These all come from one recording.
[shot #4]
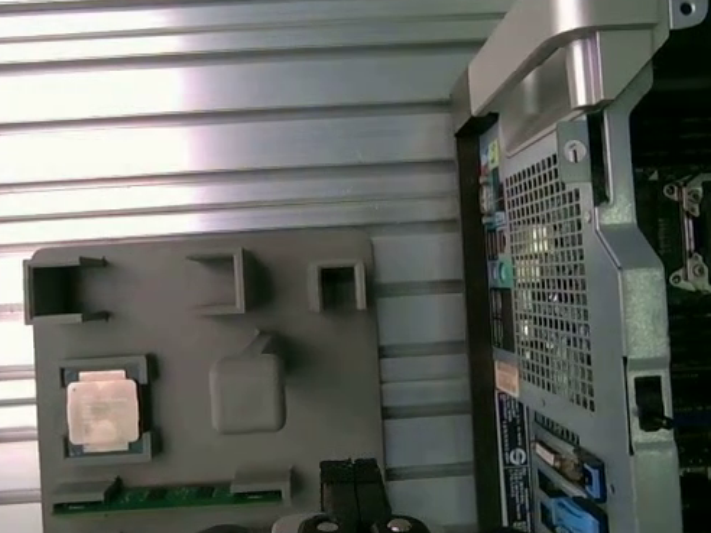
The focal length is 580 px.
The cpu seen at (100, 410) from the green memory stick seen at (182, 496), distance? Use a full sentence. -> The actual distance between the cpu seen at (100, 410) and the green memory stick seen at (182, 496) is close to 7.2 cm.
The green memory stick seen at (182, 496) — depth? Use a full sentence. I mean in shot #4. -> The green memory stick seen at (182, 496) appears at a camera distance of 34.1 cm.
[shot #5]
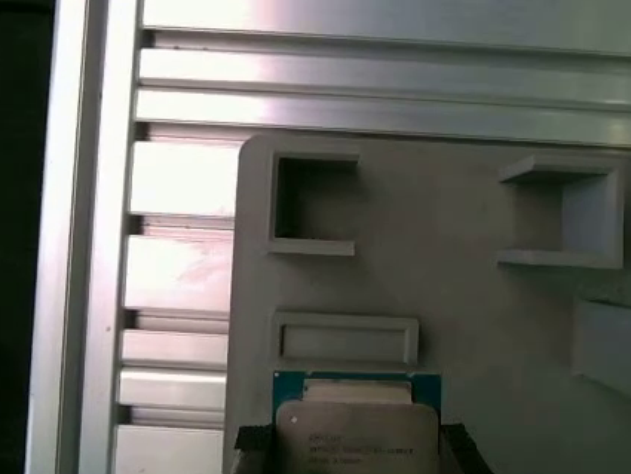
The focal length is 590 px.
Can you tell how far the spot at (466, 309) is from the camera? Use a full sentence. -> Along the camera's viewing axis, the spot at (466, 309) is 24.2 cm out.
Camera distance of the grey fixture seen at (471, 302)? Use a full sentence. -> The picture puts the grey fixture seen at (471, 302) at a depth of 24.2 cm.
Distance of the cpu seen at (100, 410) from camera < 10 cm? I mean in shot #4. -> no
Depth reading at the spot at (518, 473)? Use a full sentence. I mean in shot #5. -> The estimated depth of the spot at (518, 473) from the camera is 24.2 cm.
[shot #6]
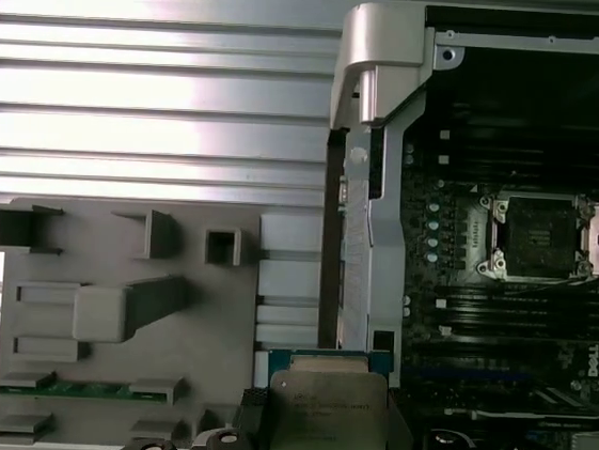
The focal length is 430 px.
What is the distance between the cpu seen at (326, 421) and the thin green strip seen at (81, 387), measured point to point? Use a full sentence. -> The direct distance between the cpu seen at (326, 421) and the thin green strip seen at (81, 387) works out to 27.7 cm.
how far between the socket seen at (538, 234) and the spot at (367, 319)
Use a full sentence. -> From the socket seen at (538, 234) to the spot at (367, 319) it is 22.6 cm.
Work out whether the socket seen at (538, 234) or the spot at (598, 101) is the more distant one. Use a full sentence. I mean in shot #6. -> In terms of distance to the camera, between the socket seen at (538, 234) and the spot at (598, 101) the larger belongs to the socket seen at (538, 234).
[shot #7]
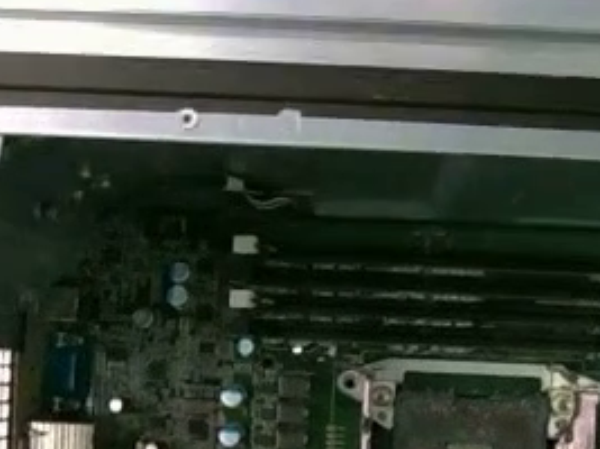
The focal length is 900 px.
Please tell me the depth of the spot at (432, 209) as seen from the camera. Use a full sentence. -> The picture puts the spot at (432, 209) at a depth of 32.9 cm.
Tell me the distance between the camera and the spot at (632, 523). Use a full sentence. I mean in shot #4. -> Relative to the camera, the spot at (632, 523) sits at a depth of 21.5 cm.
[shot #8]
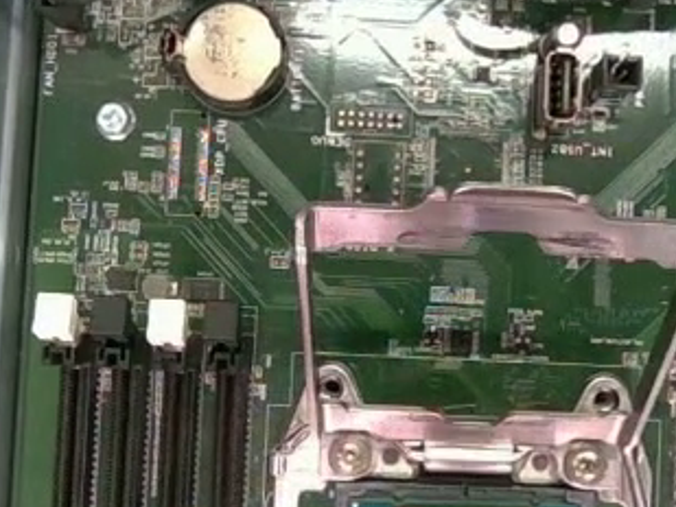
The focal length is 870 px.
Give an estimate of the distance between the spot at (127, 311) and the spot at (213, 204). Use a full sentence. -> The vector from the spot at (127, 311) to the spot at (213, 204) has a length of 3.0 cm.
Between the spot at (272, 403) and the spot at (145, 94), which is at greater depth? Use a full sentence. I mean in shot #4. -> Comparing the spot at (272, 403) with the spot at (145, 94), the object at greater depth is the spot at (145, 94).
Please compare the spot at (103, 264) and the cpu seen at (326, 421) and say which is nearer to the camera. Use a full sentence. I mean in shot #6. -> Between the spot at (103, 264) and the cpu seen at (326, 421), the one more in the foreground is the cpu seen at (326, 421).
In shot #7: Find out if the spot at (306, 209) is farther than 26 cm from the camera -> yes
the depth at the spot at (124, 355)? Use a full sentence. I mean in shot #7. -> The range from the camera to the spot at (124, 355) is 35.1 cm.
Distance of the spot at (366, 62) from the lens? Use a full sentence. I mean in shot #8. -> Measured from the camera, the spot at (366, 62) is 18.0 cm away.
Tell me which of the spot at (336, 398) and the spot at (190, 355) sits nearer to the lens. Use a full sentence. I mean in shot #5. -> Looking at the spot at (336, 398) and the spot at (190, 355), the camera sits closer to the spot at (336, 398).
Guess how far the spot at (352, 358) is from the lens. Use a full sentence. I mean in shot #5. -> The distance from the camera to the spot at (352, 358) is 23.3 cm.
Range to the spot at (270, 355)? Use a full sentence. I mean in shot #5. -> The scene depth at the spot at (270, 355) is 23.1 cm.
